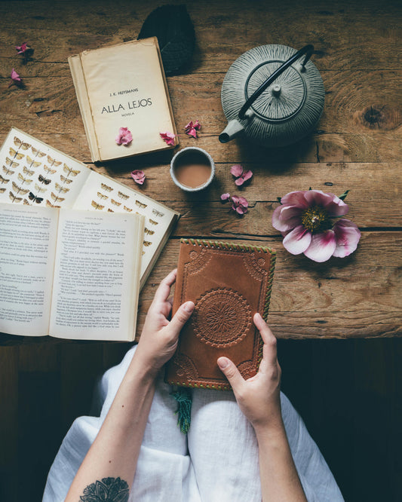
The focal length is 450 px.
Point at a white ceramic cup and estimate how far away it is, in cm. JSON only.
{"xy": [182, 157], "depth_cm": 68.2}
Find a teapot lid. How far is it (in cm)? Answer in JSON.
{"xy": [277, 93], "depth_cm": 62.1}
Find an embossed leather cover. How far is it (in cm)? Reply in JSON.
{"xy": [219, 310], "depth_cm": 65.0}
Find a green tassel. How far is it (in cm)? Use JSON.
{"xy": [183, 408], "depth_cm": 69.1}
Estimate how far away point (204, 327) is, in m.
0.655
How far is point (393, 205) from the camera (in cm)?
72.0
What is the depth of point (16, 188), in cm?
71.6
